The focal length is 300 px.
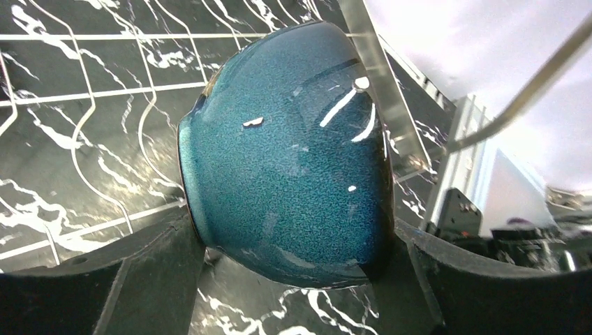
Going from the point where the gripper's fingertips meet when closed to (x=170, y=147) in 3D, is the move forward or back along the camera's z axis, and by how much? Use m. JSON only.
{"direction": "forward", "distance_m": 0.101}

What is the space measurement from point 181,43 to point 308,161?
24.5 centimetres

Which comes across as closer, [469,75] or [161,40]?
[161,40]

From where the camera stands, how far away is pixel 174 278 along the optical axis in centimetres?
10.2

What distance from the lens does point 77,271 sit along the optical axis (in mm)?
61

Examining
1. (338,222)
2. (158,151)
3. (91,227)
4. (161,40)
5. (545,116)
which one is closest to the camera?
(338,222)

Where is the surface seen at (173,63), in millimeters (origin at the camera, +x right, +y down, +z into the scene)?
(-105, -96, 269)

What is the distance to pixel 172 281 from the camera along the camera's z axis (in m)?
0.100

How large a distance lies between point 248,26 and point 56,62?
178 millimetres

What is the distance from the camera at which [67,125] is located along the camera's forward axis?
21.8 centimetres

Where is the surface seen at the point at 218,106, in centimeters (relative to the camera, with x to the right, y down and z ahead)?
(-2.3, -2.1, 9.9)

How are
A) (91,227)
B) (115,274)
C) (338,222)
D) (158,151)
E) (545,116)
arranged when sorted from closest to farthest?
(115,274), (338,222), (91,227), (158,151), (545,116)

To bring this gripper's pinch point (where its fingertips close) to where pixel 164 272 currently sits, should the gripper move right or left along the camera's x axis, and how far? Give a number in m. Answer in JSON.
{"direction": "left", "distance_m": 0.037}

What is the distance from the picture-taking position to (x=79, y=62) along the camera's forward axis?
0.233 metres

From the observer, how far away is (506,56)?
16.79 inches

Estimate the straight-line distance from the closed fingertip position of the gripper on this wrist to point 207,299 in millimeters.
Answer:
135

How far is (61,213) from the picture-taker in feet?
0.669

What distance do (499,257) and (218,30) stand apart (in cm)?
35.8

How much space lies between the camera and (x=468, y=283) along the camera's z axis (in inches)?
2.37

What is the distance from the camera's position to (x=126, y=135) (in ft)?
0.773

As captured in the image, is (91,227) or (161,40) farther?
(161,40)

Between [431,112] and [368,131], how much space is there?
40.5 cm

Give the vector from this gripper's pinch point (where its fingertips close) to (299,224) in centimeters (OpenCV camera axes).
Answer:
(0.5, -0.1, -5.8)

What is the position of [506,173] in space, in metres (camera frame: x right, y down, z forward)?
(0.363, 0.005, 0.502)

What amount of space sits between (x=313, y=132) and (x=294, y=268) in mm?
44

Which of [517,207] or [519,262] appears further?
[517,207]

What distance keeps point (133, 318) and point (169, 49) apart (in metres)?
0.254
